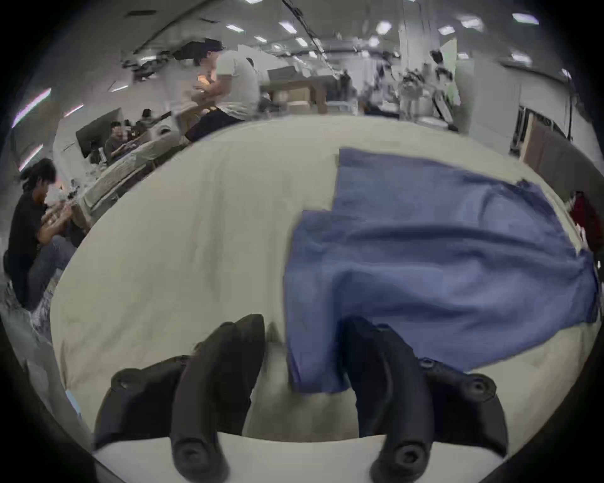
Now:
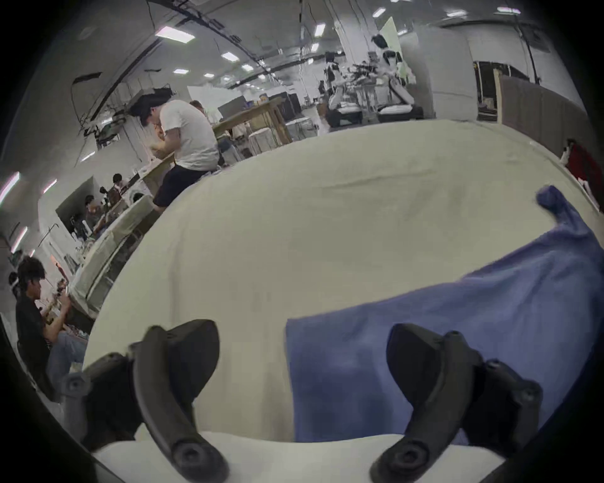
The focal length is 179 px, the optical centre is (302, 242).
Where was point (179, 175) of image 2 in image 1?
[218, 117]
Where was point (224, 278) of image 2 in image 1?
[272, 164]
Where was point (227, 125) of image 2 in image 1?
[272, 87]
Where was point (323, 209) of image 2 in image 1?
[355, 147]
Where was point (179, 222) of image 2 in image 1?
[221, 144]
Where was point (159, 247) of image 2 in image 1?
[199, 156]
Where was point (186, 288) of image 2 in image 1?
[232, 170]
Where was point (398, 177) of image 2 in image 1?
[413, 147]
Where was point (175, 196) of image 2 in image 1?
[210, 133]
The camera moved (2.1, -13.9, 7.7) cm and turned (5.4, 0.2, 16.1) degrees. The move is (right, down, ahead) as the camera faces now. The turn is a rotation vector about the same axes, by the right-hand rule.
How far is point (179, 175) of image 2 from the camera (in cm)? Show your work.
Same point in image 1: (218, 117)
Lens distortion: too large to triangulate
Estimated depth: about 99.0 cm
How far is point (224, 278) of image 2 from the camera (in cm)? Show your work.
Same point in image 1: (272, 164)
Lens distortion: too large to triangulate
Estimated depth: about 22.9 cm
